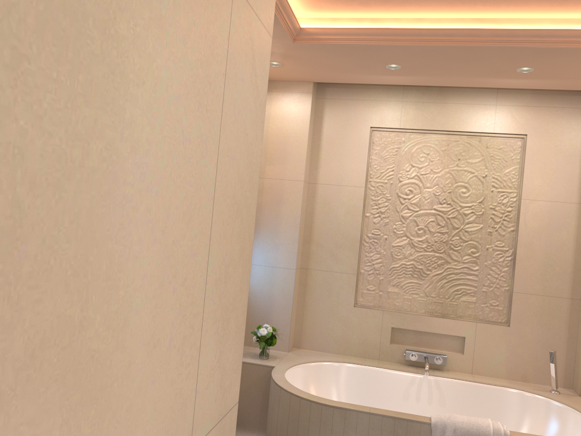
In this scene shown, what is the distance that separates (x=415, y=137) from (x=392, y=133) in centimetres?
16

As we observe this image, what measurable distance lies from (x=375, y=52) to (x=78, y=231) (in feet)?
9.09

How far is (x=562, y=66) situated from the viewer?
112 inches

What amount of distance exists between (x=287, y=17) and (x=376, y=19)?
1.71ft

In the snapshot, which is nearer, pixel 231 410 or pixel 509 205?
pixel 231 410

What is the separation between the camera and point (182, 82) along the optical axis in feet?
1.81

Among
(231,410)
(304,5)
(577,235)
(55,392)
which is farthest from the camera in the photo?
(577,235)

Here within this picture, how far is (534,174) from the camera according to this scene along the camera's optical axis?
11.3 feet

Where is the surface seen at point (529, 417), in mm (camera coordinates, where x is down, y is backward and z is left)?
(1259, -3176, -1506)

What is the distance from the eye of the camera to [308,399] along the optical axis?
271 cm

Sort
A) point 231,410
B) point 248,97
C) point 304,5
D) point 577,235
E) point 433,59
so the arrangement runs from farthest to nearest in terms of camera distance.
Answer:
point 577,235
point 433,59
point 304,5
point 231,410
point 248,97

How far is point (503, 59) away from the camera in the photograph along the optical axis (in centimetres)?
284

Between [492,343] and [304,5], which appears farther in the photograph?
[492,343]

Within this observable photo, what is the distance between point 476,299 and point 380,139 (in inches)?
52.1

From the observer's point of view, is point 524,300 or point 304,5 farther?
point 524,300

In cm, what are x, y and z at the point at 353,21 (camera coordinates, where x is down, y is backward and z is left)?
(-110, -282, -35)

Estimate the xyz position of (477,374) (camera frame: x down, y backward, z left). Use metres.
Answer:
(1.08, -3.49, -1.30)

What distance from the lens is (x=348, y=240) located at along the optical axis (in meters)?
3.70

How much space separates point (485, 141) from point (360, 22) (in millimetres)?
1342

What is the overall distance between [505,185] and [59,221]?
3.55 m

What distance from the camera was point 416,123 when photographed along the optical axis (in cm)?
362

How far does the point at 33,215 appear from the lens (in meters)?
0.35

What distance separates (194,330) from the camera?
2.14 feet
